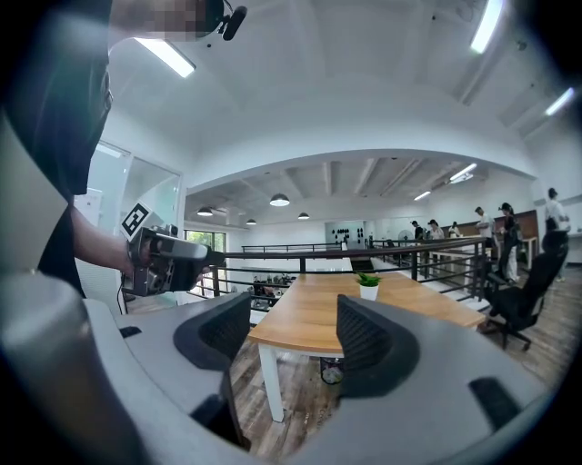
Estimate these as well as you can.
### Tell me how far into the scene the plant located at (371, 282) sits, measured from the camera.
Options: 39 cm | 67 cm
67 cm

### whats closer to the camera the surface at (406, 163) or the surface at (209, 141)
Options: the surface at (406, 163) | the surface at (209, 141)
the surface at (209, 141)

### Does the surface at (386, 273) appear deeper in the image than the surface at (406, 185)?
Options: Yes | No
No

### Range to the surface at (394, 249)?
Options: 90 cm | 63 cm | 129 cm | 184 cm
129 cm

### Please determine how far apart the plant located at (371, 282) and the surface at (209, 141) are.
Options: 173 cm | 320 cm
320 cm

